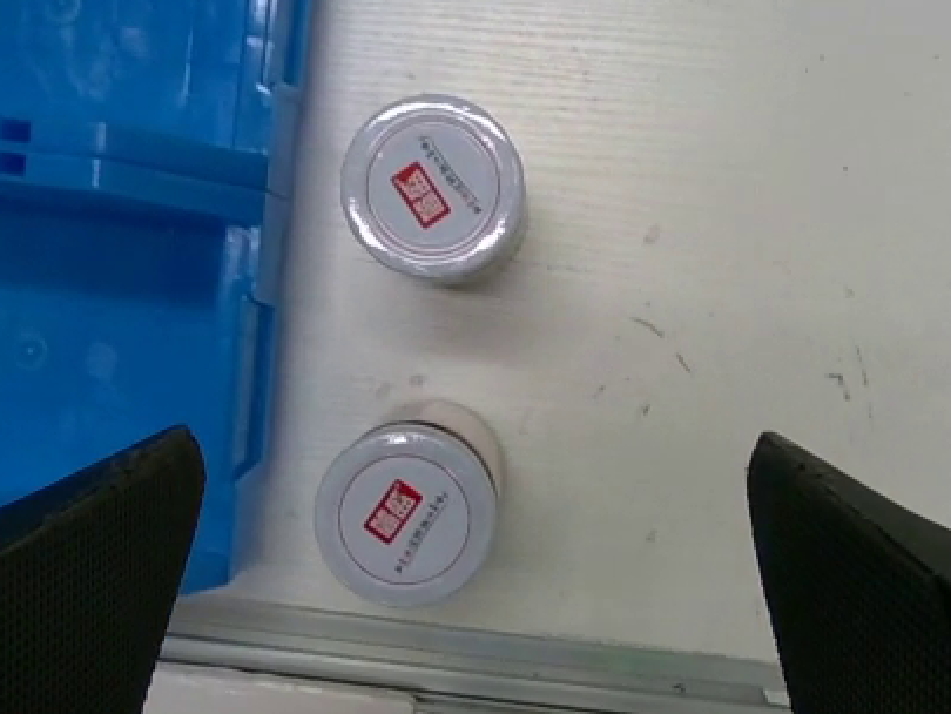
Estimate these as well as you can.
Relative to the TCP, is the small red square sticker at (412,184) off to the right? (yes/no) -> no
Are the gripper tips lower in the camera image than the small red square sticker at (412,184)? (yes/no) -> Yes.
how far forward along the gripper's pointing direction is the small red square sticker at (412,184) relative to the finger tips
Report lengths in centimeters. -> Around 15.2 centimeters forward.
